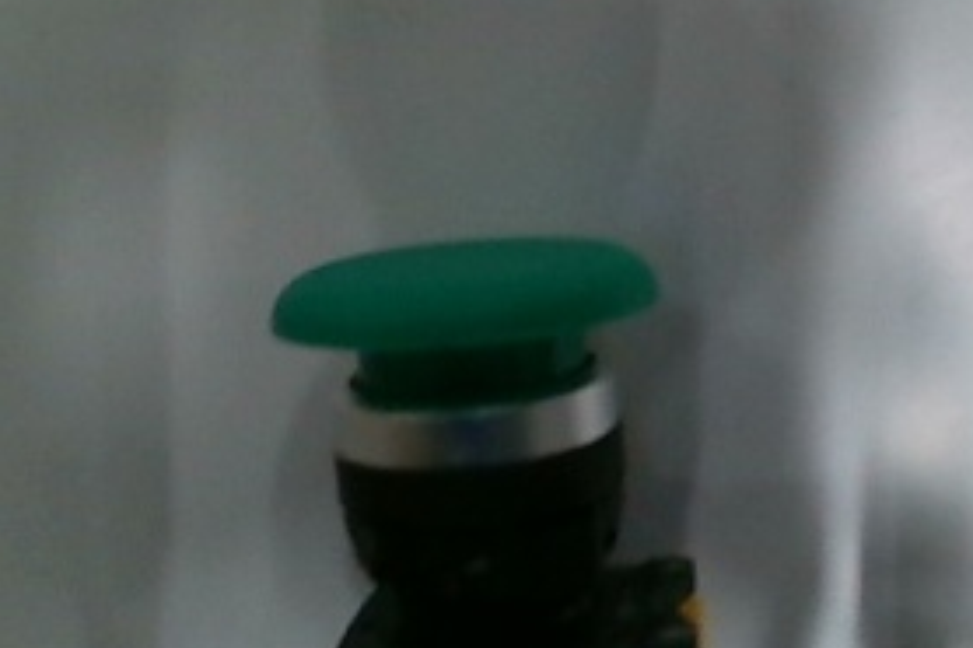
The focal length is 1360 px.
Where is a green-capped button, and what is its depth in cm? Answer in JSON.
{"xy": [446, 320], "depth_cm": 13.1}
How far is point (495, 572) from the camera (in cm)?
13.3
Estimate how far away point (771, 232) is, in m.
0.16
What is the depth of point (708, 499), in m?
0.16
